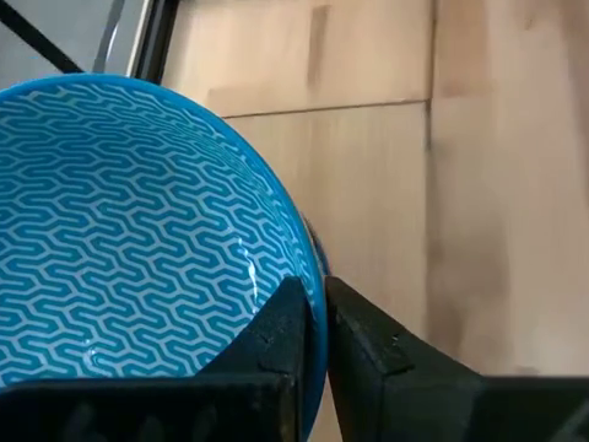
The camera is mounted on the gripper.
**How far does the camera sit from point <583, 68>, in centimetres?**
Roughly 24.1 centimetres.

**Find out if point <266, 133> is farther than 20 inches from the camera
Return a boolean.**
False

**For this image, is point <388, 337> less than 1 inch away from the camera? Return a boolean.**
False

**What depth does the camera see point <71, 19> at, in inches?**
Roughly 69.7 inches.

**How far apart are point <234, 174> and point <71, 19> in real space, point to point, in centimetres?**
Roughly 213.9 centimetres.

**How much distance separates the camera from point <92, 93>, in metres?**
Roughly 0.104 metres.

